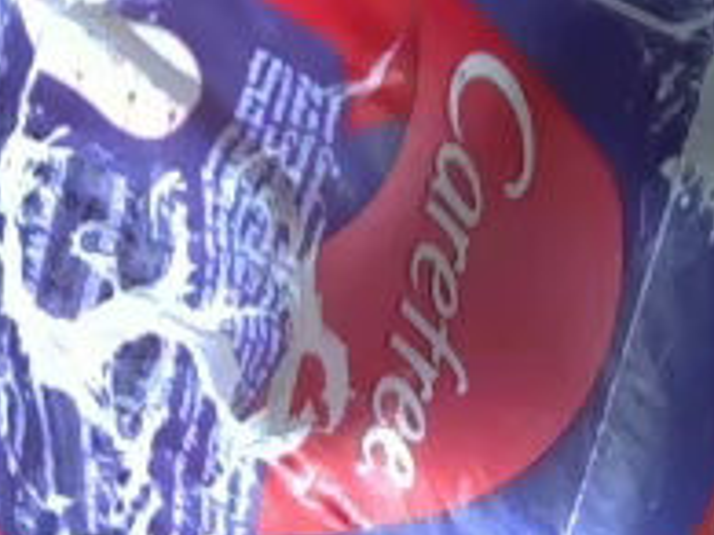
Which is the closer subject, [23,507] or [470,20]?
[470,20]

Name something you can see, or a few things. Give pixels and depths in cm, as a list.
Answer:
- packet (382, 262): 9.9 cm

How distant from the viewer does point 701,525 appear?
95 millimetres

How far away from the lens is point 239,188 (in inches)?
4.23

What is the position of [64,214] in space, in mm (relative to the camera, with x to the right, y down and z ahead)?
(-30, -6, 127)

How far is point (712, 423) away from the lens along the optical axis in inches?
3.52

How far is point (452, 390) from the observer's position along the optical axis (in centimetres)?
9.9

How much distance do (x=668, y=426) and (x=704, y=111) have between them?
26mm

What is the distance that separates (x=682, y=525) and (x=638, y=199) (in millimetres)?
29

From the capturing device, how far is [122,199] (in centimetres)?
11.9

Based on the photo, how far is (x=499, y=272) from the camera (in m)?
0.092

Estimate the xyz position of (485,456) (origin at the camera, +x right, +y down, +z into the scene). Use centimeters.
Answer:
(1.1, 1.6, 9.9)

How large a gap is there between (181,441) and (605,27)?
6.5 cm

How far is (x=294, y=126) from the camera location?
0.333ft

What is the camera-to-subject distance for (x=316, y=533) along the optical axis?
11.7 cm
